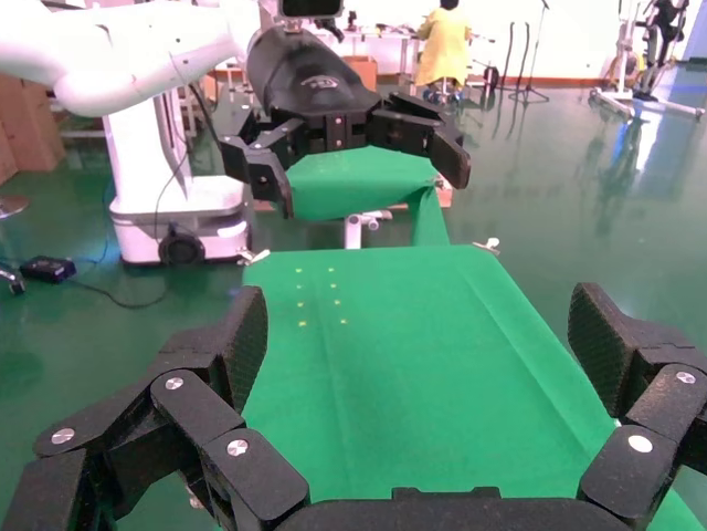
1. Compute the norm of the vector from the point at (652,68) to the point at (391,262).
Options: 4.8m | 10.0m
4.8m
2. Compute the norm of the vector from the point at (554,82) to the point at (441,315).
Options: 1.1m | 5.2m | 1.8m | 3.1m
5.2m
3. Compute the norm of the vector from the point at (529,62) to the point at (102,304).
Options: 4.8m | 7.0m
4.8m
